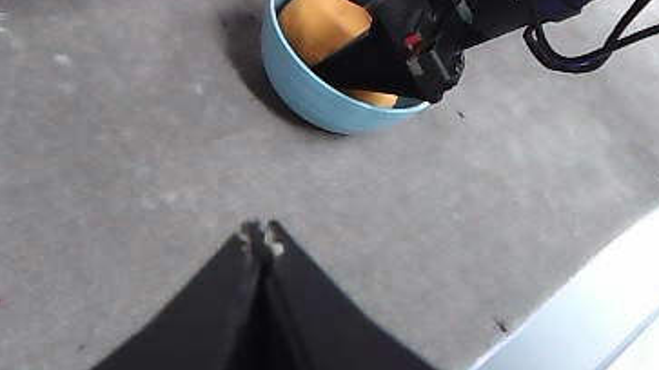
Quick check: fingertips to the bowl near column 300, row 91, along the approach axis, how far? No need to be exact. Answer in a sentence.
The forward distance from the fingertips along the gripper's pointing direction to the bowl near column 300, row 91 is 34 cm.
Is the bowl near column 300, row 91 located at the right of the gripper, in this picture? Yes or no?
yes
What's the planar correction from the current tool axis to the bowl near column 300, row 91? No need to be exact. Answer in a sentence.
In the gripper's own frame, pointing the fingers straight at the bowl near column 300, row 91 calls for a shift of 2 cm to the right and 10 cm down.
